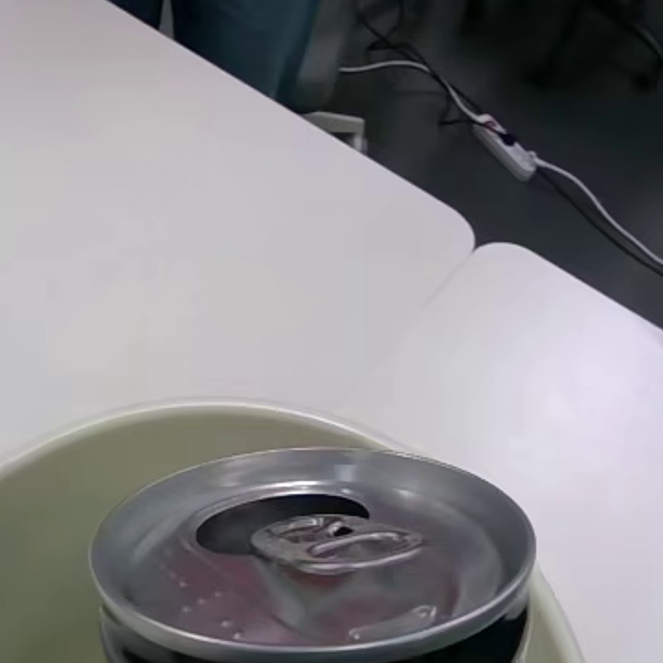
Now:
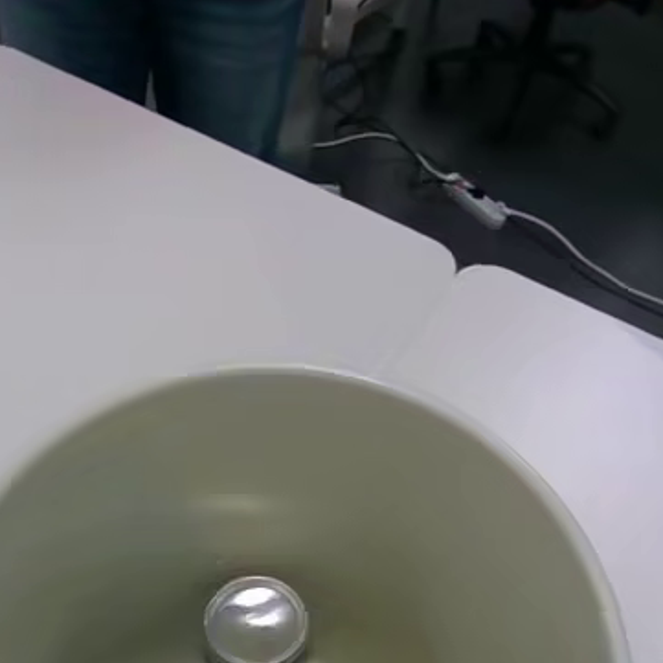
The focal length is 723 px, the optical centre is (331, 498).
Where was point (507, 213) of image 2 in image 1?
[537, 164]
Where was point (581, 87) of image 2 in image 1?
[631, 29]
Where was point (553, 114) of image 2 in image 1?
[598, 58]
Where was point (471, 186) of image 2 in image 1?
[502, 130]
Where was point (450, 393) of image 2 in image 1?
[453, 384]
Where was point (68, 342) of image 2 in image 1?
[52, 293]
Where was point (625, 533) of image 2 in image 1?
[618, 552]
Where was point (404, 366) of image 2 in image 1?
[408, 349]
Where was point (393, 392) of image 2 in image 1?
[382, 439]
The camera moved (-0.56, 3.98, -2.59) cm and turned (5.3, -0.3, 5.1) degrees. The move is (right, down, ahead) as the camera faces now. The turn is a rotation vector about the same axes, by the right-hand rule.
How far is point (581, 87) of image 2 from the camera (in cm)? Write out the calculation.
In image 1: (631, 29)
Lens distortion: small
With the camera's turn undone = (631, 29) rotated by (-5.3, 0.3, -5.1) degrees = (581, 95)
Shift in y = 95 - 87 = 8 px, too small to triangulate
Depth by eye: about 237.8 cm
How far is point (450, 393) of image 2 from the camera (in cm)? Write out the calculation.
In image 1: (453, 384)
Lens distortion: small
With the camera's turn undone = (453, 384) rotated by (-5.3, 0.3, -5.1) degrees = (448, 441)
Shift in y = 441 - 393 = 48 px
Pixels from centre = 441 - 498 = -57 px
Depth = (focal length * move down - pixels from centre * move ahead) / shift = (723 * 3.98 - (-57) * (-2.59)) / 48 = (2877.54 - 147.63) / 48 = 2729.91 / 48 = 56.9 cm
